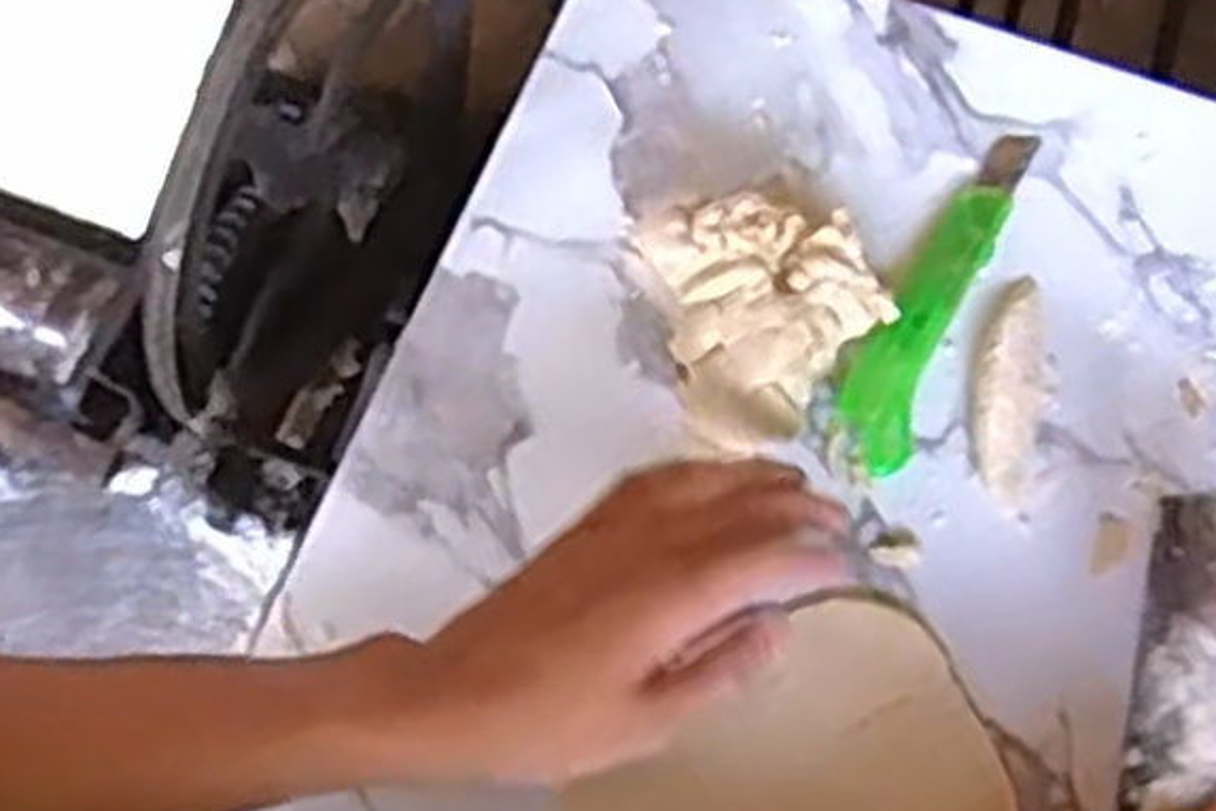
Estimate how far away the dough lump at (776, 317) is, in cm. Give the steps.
Opposite edges: (718, 195), (802, 436)
True size ≈ 10.5 cm
Size in the image = sqrt((802 - 718)^2 + (436 - 195)^2) = 255 px
Focal length ≈ 1620 px
Depth = focal length * true size / size in the image = 1620 * 10.5 / 255 = 66.7 cm
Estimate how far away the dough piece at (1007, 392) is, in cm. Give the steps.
Opposite edges: (1018, 279), (1005, 507)
True size ≈ 9.6 cm
Size in the image = sqrt((1018 - 1005)^2 + (507 - 279)^2) = 228 px
Depth = focal length * true size / size in the image = 1620 * 9.6 / 228 = 68.2 cm
